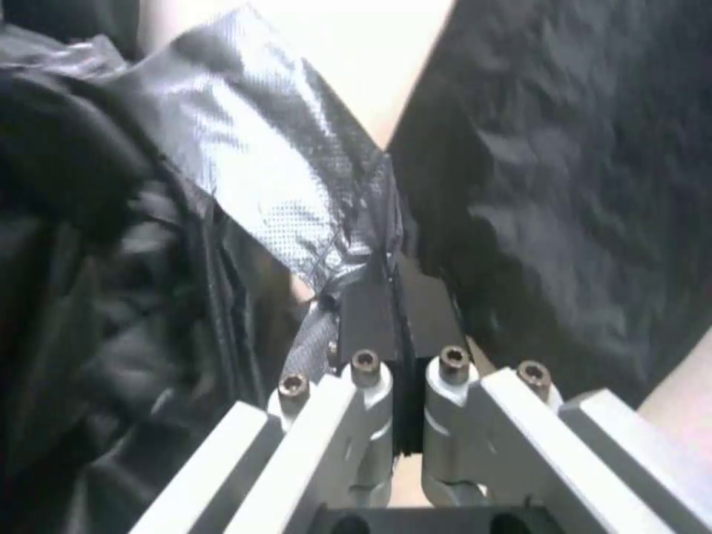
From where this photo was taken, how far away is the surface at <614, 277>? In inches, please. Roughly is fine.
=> around 12 in
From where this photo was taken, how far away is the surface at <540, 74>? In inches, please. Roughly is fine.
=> around 12 in
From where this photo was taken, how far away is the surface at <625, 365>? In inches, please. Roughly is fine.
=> around 12 in
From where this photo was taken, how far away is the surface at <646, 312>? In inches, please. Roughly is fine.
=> around 12 in
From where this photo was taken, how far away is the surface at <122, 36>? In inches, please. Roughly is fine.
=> around 26 in
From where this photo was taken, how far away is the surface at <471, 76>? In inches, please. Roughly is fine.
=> around 13 in
